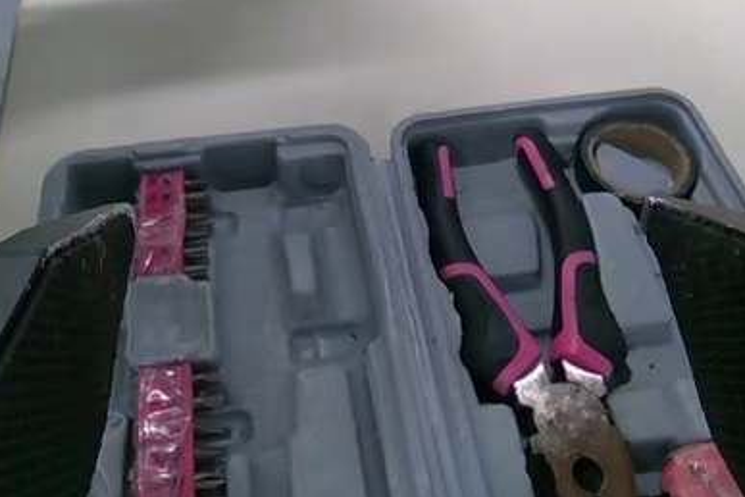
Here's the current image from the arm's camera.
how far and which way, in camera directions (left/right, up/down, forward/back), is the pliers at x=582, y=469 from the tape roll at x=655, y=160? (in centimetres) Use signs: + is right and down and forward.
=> (-5.3, +8.6, -7.6)
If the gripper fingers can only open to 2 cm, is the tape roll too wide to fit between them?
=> Yes.
